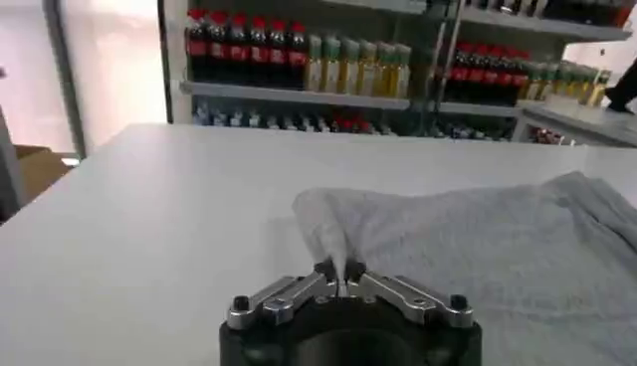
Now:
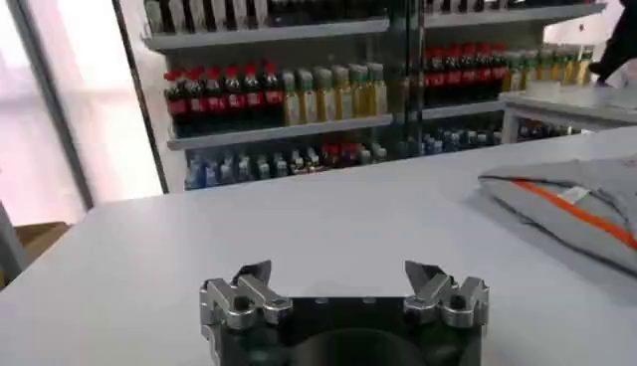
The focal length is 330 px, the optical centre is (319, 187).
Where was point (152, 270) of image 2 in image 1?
[210, 189]
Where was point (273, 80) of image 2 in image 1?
[299, 40]
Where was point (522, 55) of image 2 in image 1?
[543, 67]
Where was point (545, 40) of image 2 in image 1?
[566, 57]
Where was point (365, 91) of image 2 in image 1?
[389, 72]
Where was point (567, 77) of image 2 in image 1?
[581, 97]
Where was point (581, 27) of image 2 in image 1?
[602, 51]
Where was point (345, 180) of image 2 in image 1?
[386, 145]
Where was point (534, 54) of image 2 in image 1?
[555, 69]
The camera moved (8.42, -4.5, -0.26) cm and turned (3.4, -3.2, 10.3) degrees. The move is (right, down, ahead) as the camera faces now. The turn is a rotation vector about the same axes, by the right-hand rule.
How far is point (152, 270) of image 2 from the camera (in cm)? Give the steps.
Same point in image 1: (210, 189)
Lens distortion: small
Corrected for the turn = (210, 189) rotated by (-3.4, 3.2, -10.3) degrees = (233, 226)
Shift in x = 233 - 152 = 81 px
Pixels from centre = 233 - 319 = -86 px
Depth = (focal length · move right - pixels from centre · move ahead) / shift = (330 · 8.42 - (-86) · (-0.26)) / 81 = (2778.6 - 22.36) / 81 = 2756.24 / 81 = 34.0 cm
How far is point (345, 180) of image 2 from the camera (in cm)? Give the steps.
Same point in image 1: (386, 145)
Lens distortion: small
Corrected for the turn = (386, 145) rotated by (-3.4, 3.2, -10.3) degrees = (398, 151)
Shift in x = 398 - 345 = 53 px
Pixels from centre = 398 - 319 = 79 px
Depth = (focal length · move right - pixels from centre · move ahead) / shift = (330 · 8.42 - 79 · (-0.26)) / 53 = (2778.6 - (-20.54)) / 53 = 2799.14 / 53 = 52.8 cm
